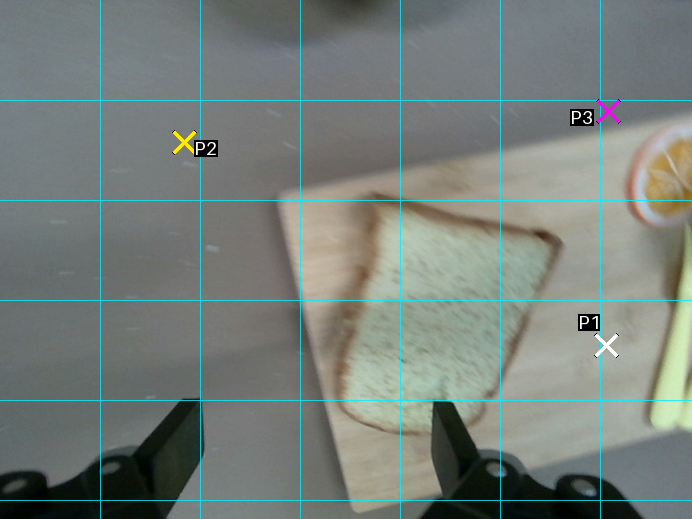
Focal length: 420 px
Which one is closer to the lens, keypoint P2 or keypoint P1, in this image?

keypoint P2

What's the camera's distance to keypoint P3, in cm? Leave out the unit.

24.6

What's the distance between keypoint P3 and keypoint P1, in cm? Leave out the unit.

15.4

